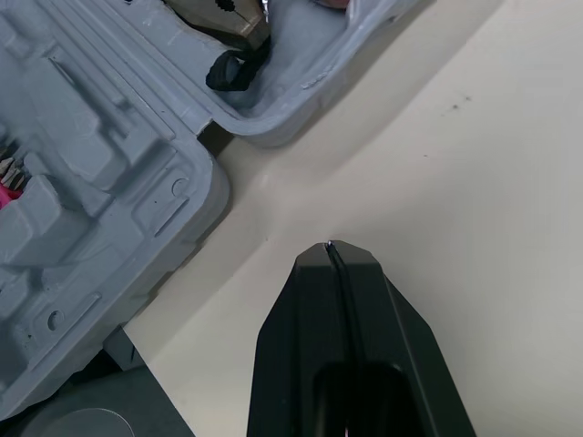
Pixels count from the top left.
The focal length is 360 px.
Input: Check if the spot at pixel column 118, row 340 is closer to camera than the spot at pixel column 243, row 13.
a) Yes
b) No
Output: b) No
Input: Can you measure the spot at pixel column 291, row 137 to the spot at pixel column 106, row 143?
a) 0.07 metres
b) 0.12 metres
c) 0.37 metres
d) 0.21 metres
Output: a) 0.07 metres
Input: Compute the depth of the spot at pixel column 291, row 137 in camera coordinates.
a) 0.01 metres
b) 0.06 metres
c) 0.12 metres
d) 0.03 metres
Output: c) 0.12 metres
